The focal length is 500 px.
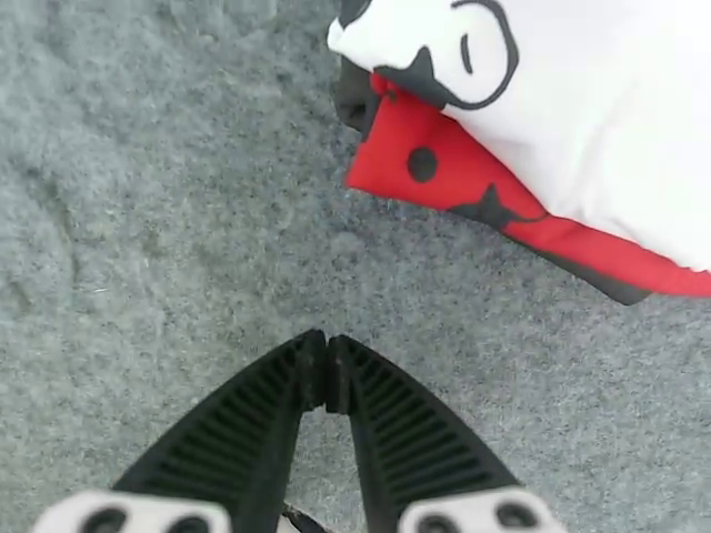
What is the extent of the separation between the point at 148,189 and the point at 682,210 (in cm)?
17.4

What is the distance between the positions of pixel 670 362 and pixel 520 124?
0.473 feet

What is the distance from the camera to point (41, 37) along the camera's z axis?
166 mm

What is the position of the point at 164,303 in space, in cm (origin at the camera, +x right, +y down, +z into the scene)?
(-7.8, 1.4, 19.3)

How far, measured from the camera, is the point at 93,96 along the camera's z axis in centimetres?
17.2

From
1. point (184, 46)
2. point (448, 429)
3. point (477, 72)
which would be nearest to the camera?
point (448, 429)

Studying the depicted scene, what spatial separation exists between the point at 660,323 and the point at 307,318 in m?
0.149

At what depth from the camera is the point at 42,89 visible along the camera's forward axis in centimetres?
17.0

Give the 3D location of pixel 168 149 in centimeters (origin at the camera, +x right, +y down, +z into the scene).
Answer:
(-7.0, -4.2, 17.8)

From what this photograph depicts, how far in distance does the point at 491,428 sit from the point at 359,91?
6.02 inches

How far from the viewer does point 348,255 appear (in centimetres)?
19.4

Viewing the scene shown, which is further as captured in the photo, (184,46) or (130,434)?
(130,434)

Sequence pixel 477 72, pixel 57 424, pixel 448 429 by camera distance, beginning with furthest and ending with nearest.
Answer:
pixel 57 424
pixel 477 72
pixel 448 429

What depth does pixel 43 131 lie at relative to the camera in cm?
17.4

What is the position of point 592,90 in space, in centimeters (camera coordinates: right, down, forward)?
(6.2, -4.8, 13.7)

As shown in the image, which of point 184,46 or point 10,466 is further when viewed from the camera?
point 10,466

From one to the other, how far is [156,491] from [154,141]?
13.3cm

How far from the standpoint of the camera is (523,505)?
2.94 inches

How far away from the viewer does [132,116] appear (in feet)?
0.573

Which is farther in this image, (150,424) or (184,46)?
(150,424)

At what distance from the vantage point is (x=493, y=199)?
0.157 meters

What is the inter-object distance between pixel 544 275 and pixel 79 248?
180 mm

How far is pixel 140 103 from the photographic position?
174mm
